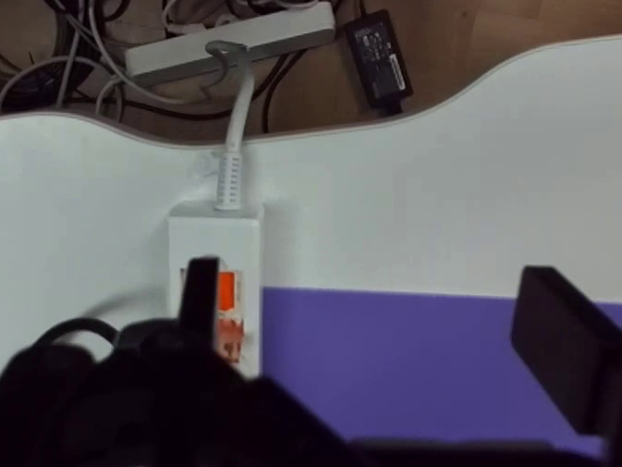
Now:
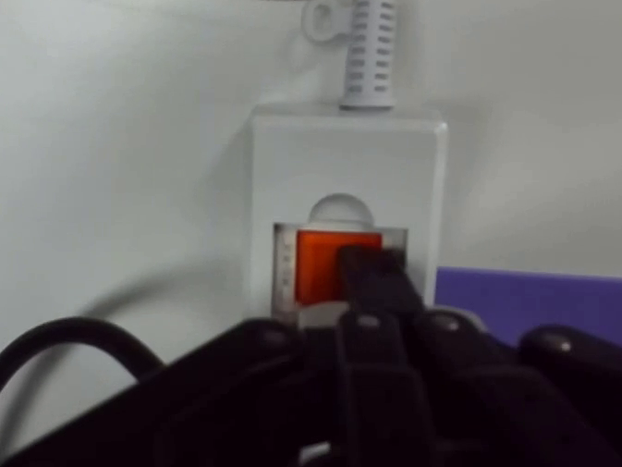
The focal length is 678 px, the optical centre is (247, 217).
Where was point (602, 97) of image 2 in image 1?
[351, 199]
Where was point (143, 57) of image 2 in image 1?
[114, 178]
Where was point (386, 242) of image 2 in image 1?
[235, 277]
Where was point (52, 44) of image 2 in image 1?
[64, 171]
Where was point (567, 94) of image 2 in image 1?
[333, 198]
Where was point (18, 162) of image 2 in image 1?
[45, 233]
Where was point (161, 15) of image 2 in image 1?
[123, 156]
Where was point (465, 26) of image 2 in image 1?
[280, 164]
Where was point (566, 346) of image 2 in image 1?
on the gripper
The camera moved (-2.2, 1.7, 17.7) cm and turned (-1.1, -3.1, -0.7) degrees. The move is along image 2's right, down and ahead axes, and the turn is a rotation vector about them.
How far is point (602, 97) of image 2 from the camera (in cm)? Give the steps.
Same point in image 1: (351, 199)
Lens distortion: small
With the camera's turn undone = (351, 199) rotated by (1.1, 3.1, 0.7) degrees = (389, 187)
Disparity in x = 389 − 602 = -213 px
Pixels from centre = 389 − 247 = 142 px
Depth = (focal length × move right − pixels from centre × move ahead) / disparity = (678 × (-2.2) − 142 × 17.7) / (-213) = (-1491.6 − 2513.4) / (-213) = -4005 / (-213) = 18.8 cm
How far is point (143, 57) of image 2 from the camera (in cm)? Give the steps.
Same point in image 1: (114, 178)
Lens distortion: small
With the camera's turn undone = (114, 178) rotated by (1.1, 3.1, 0.7) degrees = (152, 164)
Disparity in y = 164 − 57 = 107 px
Pixels from centre = 164 − 217 = -53 px
Depth = (focal length × move down − pixels from centre × move ahead) / disparity = (678 × 1.7 − (-53) × 17.7) / 107 = (1152.6 − (-938.1)) / 107 = 2090.7 / 107 = 19.5 cm
